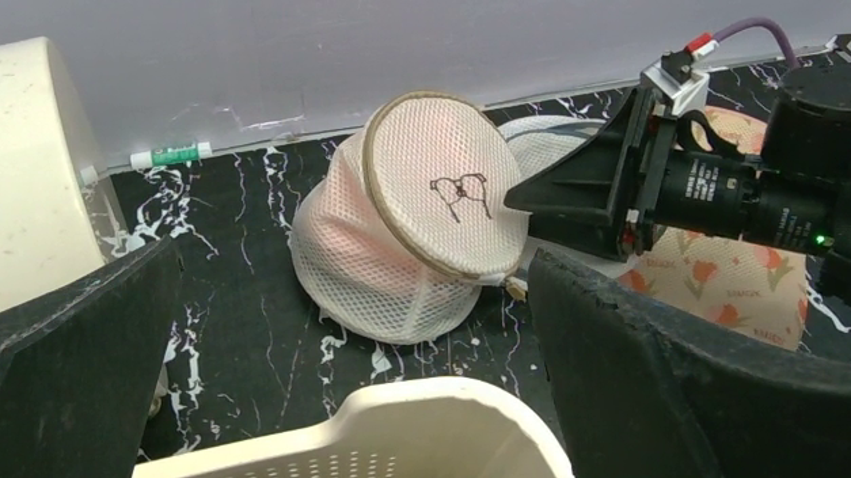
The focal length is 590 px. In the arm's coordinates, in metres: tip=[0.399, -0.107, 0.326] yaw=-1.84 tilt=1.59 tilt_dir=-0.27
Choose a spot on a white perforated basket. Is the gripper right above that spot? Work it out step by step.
White perforated basket: pixel (426, 443)
Going straight down, the gripper lands at: (339, 474)
Gap right in the picture ≈ 0.042 m
Gap up in the picture ≈ 0.012 m
Picture right, in the arm's axes = (cos(yaw), sin(yaw)) = (cos(-1.84), sin(-1.84)) = (-0.266, -0.964)
Picture up, in the arm's axes = (-sin(yaw), cos(yaw)) = (0.964, -0.266)
Move = gap right × picture right + gap up × picture up = 0.042 × (-0.266, -0.964) + 0.012 × (0.964, -0.266) = (0.000, -0.044) m
New position = tip + move = (0.399, -0.107) + (0.000, -0.044) = (0.399, -0.151) m
Distance to move = √(0.000² + (-0.044)²) = 0.044 m
Lined up (within 0.02 m)? 0.044 ≥ 0.02, so no
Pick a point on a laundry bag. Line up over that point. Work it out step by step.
Laundry bag: pixel (406, 236)
Going straight down, the gripper lands at: (339, 474)
Gap right in the picture ≈ 0.041 m
Gap up in the picture ≈ 0.152 m
Picture right, in the arm's axes = (cos(yaw), sin(yaw)) = (cos(-1.84), sin(-1.84)) = (-0.266, -0.964)
Picture up, in the arm's axes = (-sin(yaw), cos(yaw)) = (0.964, -0.266)
Move = gap right × picture right + gap up × picture up = 0.041 × (-0.266, -0.964) + 0.152 × (0.964, -0.266) = (0.136, -0.080) m
New position = tip + move = (0.399, -0.107) + (0.136, -0.080) = (0.535, -0.187) m
Distance to move = √(0.136² + (-0.080)²) = 0.158 m
Already lined up (within 0.02 m)? 0.158 ≥ 0.02, so no
